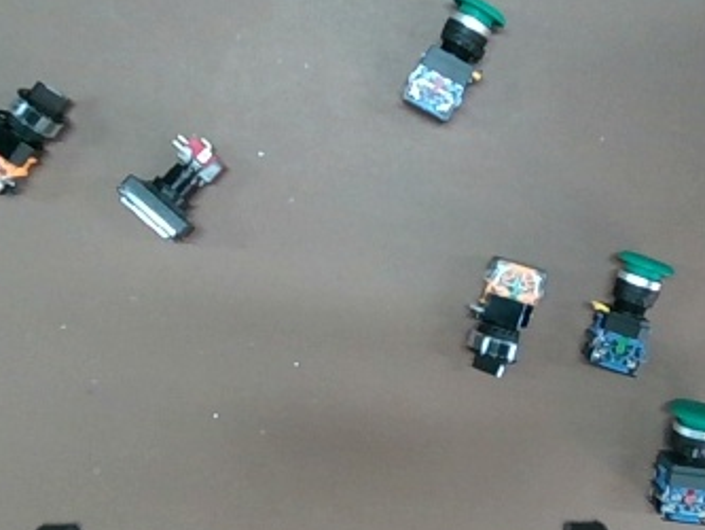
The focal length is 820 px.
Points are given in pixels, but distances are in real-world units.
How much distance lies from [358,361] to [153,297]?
5.82 inches

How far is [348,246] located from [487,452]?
0.569 feet

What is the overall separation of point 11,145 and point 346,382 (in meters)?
0.270

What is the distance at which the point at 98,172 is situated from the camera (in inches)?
22.07

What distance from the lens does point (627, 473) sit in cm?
57.0

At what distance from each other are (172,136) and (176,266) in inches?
3.45

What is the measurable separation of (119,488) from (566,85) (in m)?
0.416

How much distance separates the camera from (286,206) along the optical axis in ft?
1.834

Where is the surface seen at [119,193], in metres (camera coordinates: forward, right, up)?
(0.560, -0.158, 0.048)

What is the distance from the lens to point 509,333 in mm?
543

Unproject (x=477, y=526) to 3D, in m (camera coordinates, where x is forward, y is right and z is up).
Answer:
(0.577, 0.088, -0.184)

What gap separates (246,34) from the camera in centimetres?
54.9

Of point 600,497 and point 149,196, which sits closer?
point 149,196

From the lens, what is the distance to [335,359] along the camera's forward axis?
22.37 inches

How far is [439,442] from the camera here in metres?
0.572

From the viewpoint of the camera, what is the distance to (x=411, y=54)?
21.52 inches

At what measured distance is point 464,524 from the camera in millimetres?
577

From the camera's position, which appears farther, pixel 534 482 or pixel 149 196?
pixel 534 482

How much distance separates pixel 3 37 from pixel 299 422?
0.330 m

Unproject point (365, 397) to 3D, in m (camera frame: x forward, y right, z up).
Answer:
(0.570, 0.009, -0.092)
